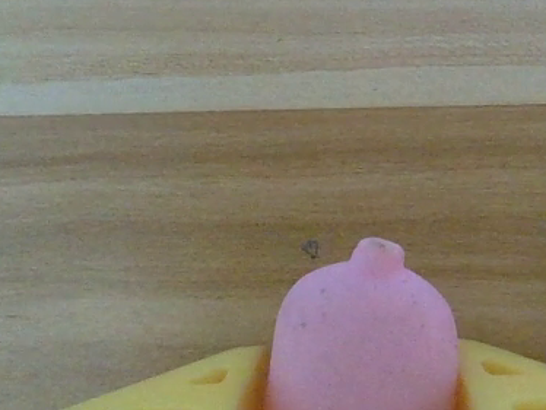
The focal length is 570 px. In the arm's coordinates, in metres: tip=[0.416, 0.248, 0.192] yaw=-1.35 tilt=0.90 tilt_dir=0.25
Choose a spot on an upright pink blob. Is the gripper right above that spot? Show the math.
Upright pink blob: at (361, 369)
Going straight down, the gripper lands at: (354, 366)
Error right in the image ≈ 0.002 m
Error up in the image ≈ -0.002 m
Image right, in the arm's axes = (cos(yaw), sin(yaw)) = (cos(-1.35), sin(-1.35)) = (0.219, -0.976)
Image up, in the arm's axes = (-sin(yaw), cos(yaw)) = (0.976, 0.219)
Move = error right · image right + error up · image up = 0.002 · (0.219, -0.976) + (-0.002) · (0.976, 0.219) = (-0.002, -0.002) m
Goal = tip + move = (0.416, 0.248) + (-0.002, -0.002) = (0.414, 0.246) m
Length of the move = √((-0.002)² + (-0.002)²) = 0.003 m
Lined up (within 0.02 m)? 0.003 < 0.02, so yes
